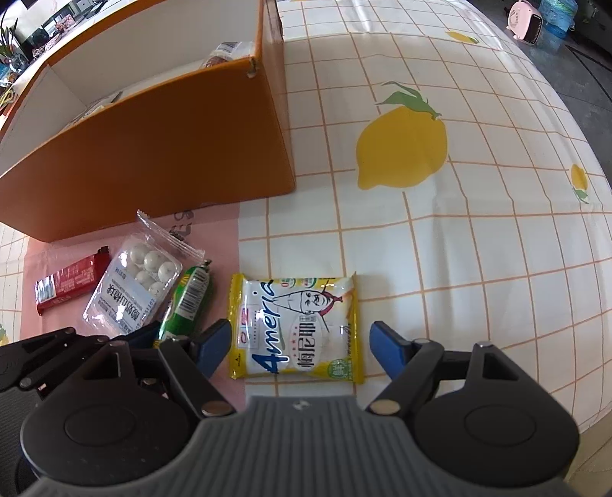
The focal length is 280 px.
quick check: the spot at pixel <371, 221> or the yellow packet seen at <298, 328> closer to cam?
yellow packet seen at <298, 328>

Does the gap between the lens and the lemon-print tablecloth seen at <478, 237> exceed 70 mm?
yes

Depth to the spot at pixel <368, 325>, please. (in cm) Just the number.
17.0

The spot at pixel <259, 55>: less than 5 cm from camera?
no

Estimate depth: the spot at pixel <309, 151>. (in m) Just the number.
0.210

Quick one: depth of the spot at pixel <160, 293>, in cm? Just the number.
17.5

